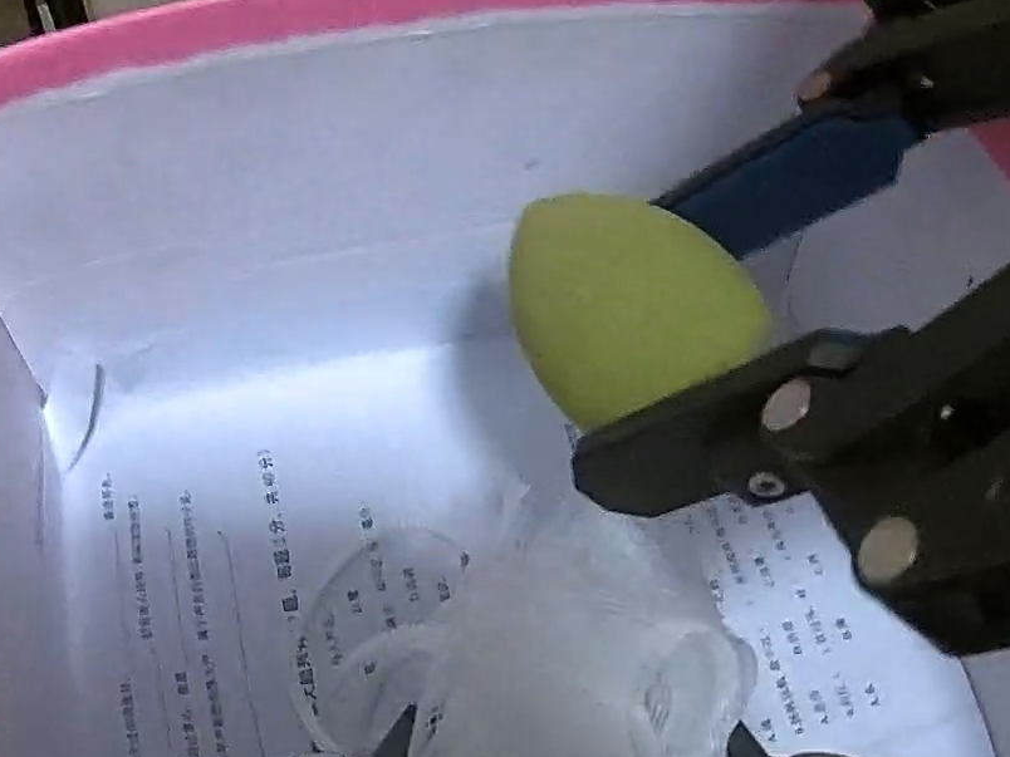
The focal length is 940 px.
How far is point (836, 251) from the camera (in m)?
0.217
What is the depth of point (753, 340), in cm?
14.5
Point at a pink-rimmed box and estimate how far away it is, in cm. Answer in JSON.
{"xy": [224, 227], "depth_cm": 17.9}
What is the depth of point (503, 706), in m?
0.117
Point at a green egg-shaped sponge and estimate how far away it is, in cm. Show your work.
Location: (628, 306)
Edges: (518, 337), (718, 246)
Size in pixels = √((718 - 518)² + (337 - 246)²) = 220 px
Physical size ≈ 3.7 cm
Distance from the camera = focal length · physical size / size in pixels = 940 · 3.7 / 220 = 15.8 cm
